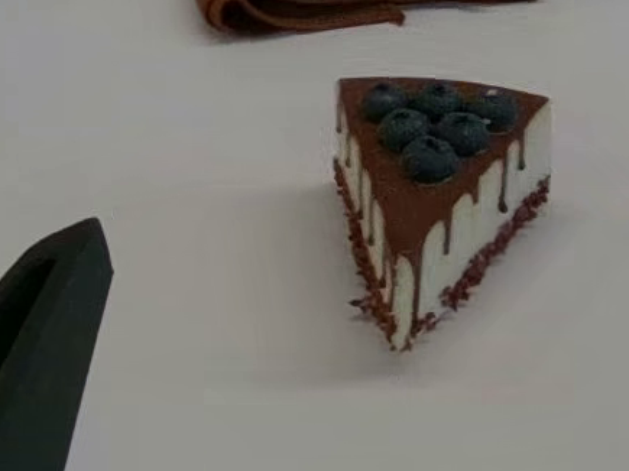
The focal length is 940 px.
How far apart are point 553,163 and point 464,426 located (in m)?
0.134

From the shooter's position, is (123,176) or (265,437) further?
(123,176)

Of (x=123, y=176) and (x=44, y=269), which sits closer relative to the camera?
(x=44, y=269)

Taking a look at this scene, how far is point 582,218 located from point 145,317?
0.490 feet

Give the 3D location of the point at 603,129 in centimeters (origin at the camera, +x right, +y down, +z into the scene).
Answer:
(11.4, -4.2, 36.1)

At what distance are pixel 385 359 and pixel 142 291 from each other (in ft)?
0.267

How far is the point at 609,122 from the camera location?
0.365 m

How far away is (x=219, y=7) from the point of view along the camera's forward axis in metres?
0.426

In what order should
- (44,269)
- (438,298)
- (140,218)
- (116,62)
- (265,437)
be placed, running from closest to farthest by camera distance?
1. (44,269)
2. (265,437)
3. (438,298)
4. (140,218)
5. (116,62)

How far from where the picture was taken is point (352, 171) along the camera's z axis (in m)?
0.301

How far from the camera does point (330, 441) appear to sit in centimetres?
24.6

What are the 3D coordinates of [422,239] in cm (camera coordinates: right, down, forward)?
(3.0, 0.1, 25.1)

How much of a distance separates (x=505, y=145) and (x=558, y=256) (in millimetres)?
47

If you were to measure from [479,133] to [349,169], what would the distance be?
0.048 m

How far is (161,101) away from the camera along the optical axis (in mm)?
390

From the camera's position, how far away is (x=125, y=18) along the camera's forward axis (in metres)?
0.453

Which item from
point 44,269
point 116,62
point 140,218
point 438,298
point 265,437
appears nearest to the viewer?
point 44,269

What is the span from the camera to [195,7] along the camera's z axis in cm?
46.0

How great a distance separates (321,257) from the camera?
0.306 metres

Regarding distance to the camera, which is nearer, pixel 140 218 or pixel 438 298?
pixel 438 298

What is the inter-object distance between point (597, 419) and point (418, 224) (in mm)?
72

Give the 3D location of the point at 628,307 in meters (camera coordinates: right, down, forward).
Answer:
(0.097, 0.022, 0.279)

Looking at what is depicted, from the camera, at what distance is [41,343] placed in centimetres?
9.8
